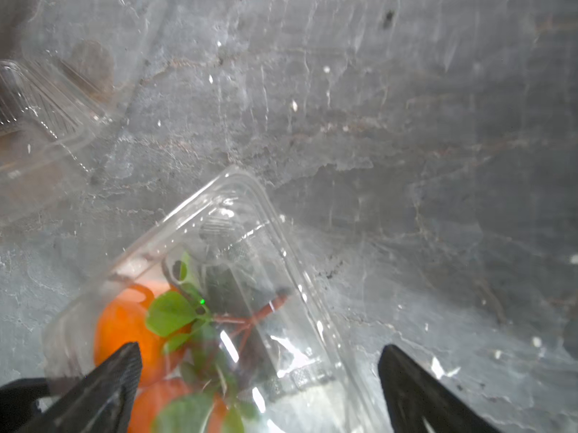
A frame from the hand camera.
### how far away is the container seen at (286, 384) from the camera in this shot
Roughly 5.9 inches

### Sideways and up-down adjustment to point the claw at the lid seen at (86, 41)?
Left: 6.8 inches; up: 5.0 inches

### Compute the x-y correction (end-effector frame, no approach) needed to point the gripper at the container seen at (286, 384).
Right: 0.5 inches; down: 2.6 inches

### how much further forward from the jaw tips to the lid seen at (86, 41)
Roughly 8.6 inches

